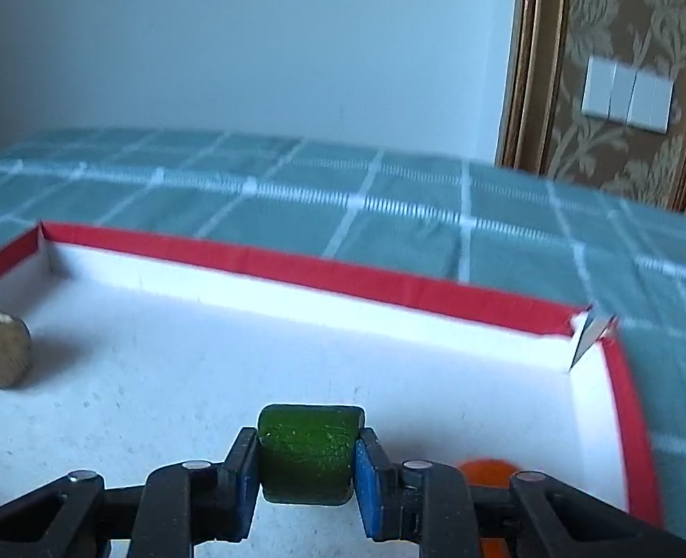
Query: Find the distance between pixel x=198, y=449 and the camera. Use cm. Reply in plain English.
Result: It's 18.8 cm away.
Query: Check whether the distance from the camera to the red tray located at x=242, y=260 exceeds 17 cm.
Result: yes
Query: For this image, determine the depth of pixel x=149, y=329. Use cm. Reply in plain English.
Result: It's about 24.8 cm away.
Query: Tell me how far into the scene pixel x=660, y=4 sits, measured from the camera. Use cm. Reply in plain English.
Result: The depth is 62.9 cm.
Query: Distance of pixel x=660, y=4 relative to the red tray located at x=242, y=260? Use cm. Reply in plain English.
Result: Best guess: 79.6 cm.
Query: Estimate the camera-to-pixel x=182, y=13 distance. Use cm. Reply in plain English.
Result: About 68.9 cm.
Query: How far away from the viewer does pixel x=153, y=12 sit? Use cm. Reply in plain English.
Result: That's 68.3 cm.
